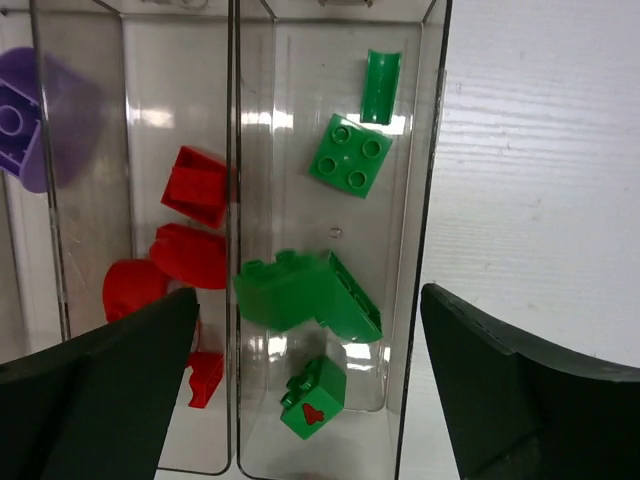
Operator: which way to slide the green brick @ [352, 152] so it lines up with the gripper, left or right in the photo?
(A) left
(B) right
Robot: (A) left
Operator: Which lateral direction should the end effector move to line up with the small red lego @ [207, 365]?
(A) right
(B) left
Robot: (B) left
Operator: Determine whether the green brick @ [352, 152] is down or up from the small red lego @ [207, 365] in the image.
(A) up
(B) down
Robot: (A) up
